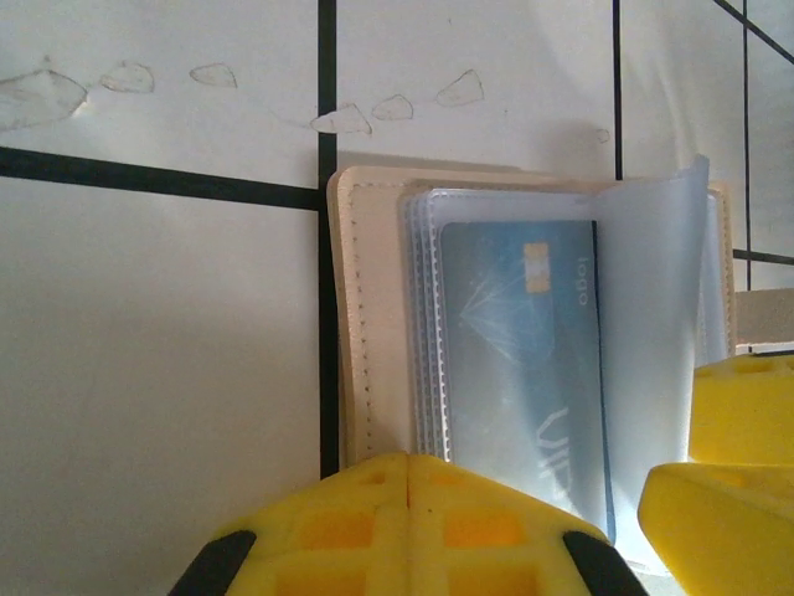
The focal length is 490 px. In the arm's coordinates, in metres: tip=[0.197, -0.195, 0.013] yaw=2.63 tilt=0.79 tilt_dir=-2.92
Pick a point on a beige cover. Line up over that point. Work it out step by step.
Beige cover: at (366, 311)
Going straight down, the gripper lands at: (383, 471)
Offset right in the picture ≈ -0.008 m
Offset up in the picture ≈ 0.032 m
Picture right, in the arm's axes = (cos(yaw), sin(yaw)) = (cos(2.63), sin(2.63)) = (-0.872, 0.490)
Picture up, in the arm's axes = (-sin(yaw), cos(yaw)) = (-0.490, -0.872)
Move = offset right · picture right + offset up · picture up = -0.008 · (-0.872, 0.490) + 0.032 · (-0.490, -0.872) = (-0.009, -0.032) m
New position = tip + move = (0.197, -0.195) + (-0.009, -0.032) = (0.188, -0.227) m
Length of the move = √((-0.009)² + (-0.032)²) = 0.033 m
Lined up before the move (within 0.02 m)? 0.033 ≥ 0.02, so no
